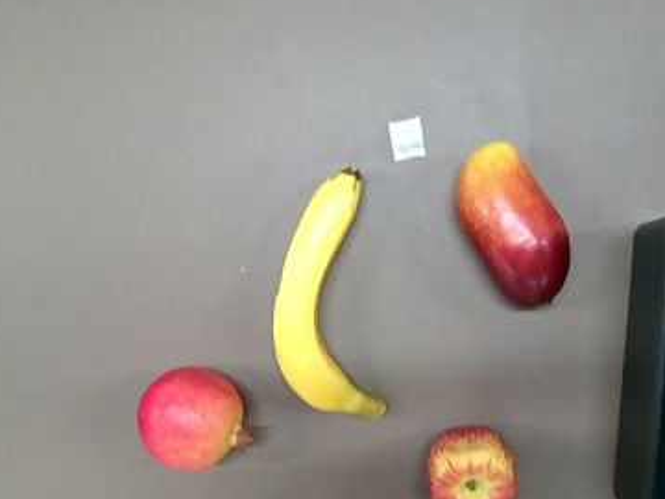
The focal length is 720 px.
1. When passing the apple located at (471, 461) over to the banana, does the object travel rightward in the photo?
No.
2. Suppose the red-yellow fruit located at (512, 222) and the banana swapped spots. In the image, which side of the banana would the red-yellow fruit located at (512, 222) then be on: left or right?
Left.
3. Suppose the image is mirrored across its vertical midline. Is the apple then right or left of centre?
Left.
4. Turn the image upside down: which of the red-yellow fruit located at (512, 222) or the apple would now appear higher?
The apple.
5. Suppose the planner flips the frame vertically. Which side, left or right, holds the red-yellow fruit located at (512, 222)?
Right.
